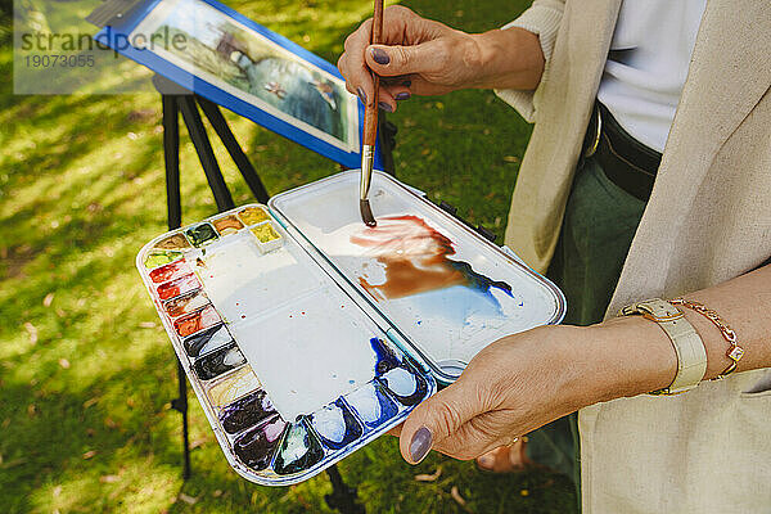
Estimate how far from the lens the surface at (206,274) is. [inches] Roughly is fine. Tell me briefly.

The surface at (206,274) is at a depth of 19 inches.

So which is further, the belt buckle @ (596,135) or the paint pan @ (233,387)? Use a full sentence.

Of the belt buckle @ (596,135) and the paint pan @ (233,387), the one with the larger depth is the belt buckle.

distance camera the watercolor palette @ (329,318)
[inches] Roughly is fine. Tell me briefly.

The depth of the watercolor palette @ (329,318) is 18 inches.

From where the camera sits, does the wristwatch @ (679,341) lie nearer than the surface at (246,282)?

Yep

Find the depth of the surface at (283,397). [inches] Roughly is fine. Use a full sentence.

The estimated depth of the surface at (283,397) from the camera is 16 inches.

